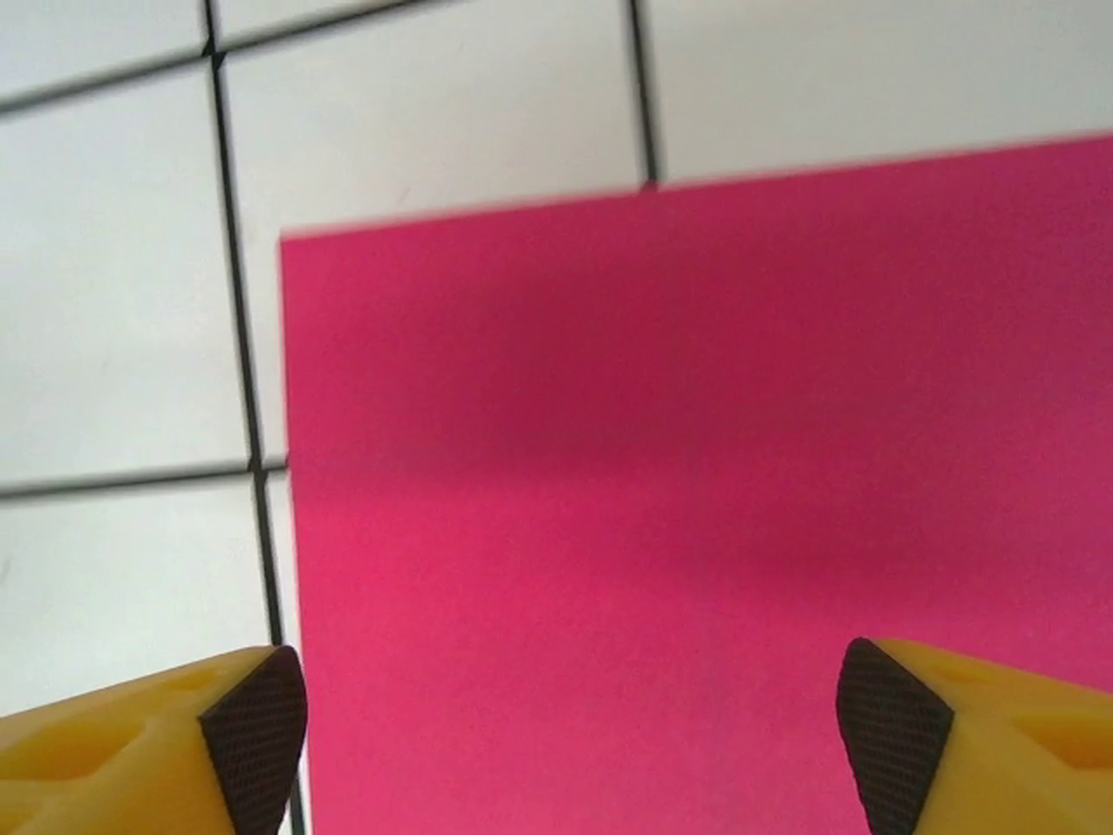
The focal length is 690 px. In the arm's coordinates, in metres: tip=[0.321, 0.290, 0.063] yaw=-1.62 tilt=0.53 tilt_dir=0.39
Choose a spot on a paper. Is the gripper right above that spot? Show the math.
Paper: pixel (698, 507)
Going straight down, the gripper lands at: (629, 592)
Offset right in the image ≈ 0.015 m
Offset up in the image ≈ 0.019 m
Image right, in the arm's axes = (cos(yaw), sin(yaw)) = (cos(-1.62), sin(-1.62)) = (-0.049, -0.999)
Image up, in the arm's axes = (-sin(yaw), cos(yaw)) = (0.999, -0.049)
Move = offset right * image right + offset up * image up = 0.015 * (-0.049, -0.999) + 0.019 * (0.999, -0.049) = (0.018, -0.016) m
New position = tip + move = (0.321, 0.290) + (0.018, -0.016) = (0.339, 0.274) m
Length of the move = sqrt(0.018^2 + (-0.016)^2) = 0.024 m
Lined up (within 0.02 m)? 0.024 >= 0.02, so no
